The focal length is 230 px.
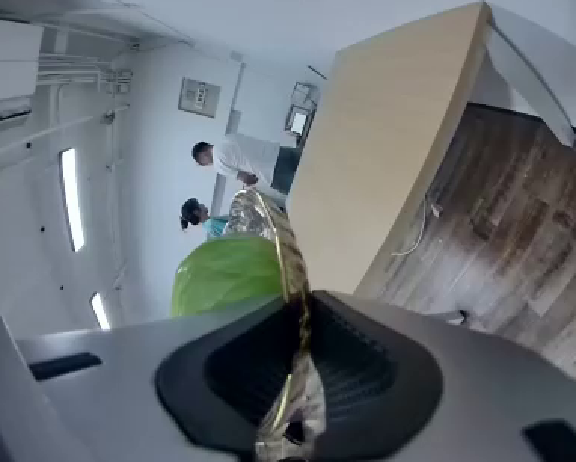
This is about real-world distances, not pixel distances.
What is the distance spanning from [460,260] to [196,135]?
3321 mm

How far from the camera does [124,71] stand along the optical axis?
87.15 inches

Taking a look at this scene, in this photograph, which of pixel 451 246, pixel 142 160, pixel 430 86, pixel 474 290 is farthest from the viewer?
pixel 142 160

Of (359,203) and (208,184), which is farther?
(208,184)

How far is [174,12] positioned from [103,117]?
1.82m

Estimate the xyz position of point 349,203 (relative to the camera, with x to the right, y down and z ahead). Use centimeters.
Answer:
(18.4, -8.1, 66.5)

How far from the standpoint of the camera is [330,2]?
0.47 meters

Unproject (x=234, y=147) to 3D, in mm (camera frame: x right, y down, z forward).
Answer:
(-443, -666, 1737)

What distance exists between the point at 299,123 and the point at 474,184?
2.39 metres

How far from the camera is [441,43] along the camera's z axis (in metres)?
0.31

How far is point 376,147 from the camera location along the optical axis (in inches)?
21.61

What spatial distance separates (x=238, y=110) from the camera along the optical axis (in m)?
2.86

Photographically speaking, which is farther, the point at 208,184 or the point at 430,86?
the point at 208,184

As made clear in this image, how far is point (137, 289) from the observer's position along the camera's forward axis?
15.182 feet

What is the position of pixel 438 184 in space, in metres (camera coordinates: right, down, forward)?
(0.859, -0.239, 1.126)

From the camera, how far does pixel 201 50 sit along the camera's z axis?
2296mm

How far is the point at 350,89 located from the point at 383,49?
0.23m

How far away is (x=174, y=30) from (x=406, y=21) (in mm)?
2349

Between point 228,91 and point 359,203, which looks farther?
point 228,91

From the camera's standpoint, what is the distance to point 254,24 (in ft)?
3.09

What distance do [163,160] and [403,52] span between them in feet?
11.51

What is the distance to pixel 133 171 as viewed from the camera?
314.2 centimetres

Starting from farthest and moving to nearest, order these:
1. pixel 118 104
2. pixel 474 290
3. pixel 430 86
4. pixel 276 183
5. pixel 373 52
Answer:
pixel 118 104 → pixel 276 183 → pixel 474 290 → pixel 373 52 → pixel 430 86
